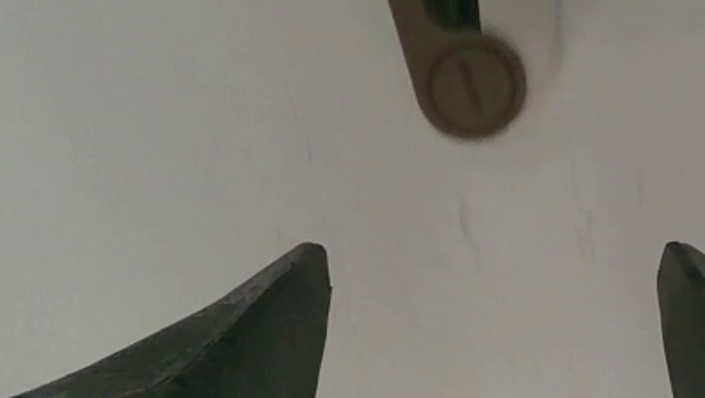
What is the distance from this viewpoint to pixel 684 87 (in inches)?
7.09

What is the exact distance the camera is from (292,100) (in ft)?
0.718

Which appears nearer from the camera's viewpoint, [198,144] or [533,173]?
[533,173]

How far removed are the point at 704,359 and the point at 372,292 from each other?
0.409 ft

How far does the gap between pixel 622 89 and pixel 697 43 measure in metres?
0.022

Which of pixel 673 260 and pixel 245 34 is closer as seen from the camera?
pixel 673 260

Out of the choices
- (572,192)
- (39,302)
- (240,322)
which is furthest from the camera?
(39,302)

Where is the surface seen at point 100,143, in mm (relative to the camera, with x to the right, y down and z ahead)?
(-73, -17, 244)

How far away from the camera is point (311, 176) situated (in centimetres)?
22.3

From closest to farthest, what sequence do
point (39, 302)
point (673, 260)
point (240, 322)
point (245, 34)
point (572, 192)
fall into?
point (240, 322), point (673, 260), point (572, 192), point (245, 34), point (39, 302)

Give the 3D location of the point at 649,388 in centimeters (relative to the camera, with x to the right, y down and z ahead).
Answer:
(8.2, 5.3, 20.3)

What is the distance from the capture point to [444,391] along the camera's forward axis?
0.739ft

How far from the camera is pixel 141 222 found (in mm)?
247

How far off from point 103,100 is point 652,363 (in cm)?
17.5

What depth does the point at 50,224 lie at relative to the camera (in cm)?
25.8

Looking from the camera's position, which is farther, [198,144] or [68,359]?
[68,359]

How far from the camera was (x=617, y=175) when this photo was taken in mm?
192

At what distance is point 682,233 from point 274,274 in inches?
4.60

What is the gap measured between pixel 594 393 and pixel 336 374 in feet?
0.252

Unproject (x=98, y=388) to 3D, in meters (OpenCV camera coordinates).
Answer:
(-0.026, 0.020, 0.087)

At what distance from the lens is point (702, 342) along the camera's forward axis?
110 mm

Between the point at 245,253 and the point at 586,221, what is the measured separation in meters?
0.101

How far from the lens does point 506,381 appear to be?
0.217 meters
